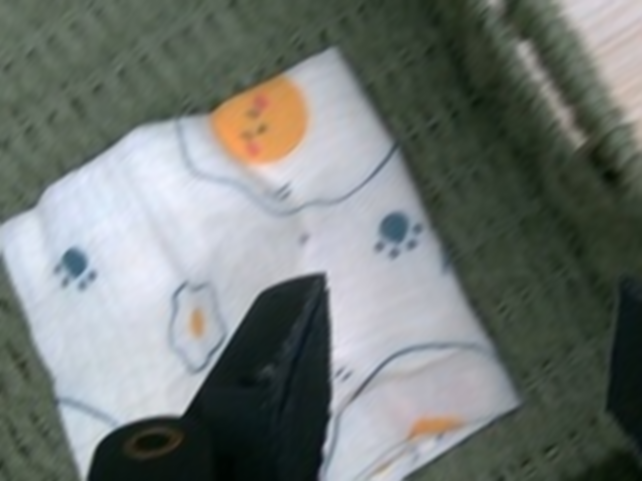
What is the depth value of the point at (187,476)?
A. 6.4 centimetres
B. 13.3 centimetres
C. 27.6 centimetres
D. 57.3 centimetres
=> A
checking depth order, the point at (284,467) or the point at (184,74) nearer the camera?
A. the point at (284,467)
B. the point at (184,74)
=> A
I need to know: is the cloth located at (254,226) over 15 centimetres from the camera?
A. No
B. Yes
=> B
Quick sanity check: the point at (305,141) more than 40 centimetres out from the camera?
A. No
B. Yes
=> A
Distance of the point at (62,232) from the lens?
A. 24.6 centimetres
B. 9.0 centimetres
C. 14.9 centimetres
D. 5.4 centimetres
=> A
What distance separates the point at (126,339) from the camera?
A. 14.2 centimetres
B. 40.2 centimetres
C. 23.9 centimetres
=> C
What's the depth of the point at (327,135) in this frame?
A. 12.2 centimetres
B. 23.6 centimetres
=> B
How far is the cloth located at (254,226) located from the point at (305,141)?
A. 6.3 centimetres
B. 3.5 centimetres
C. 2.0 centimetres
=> B
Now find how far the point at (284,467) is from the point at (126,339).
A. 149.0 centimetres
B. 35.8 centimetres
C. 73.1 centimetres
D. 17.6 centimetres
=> D
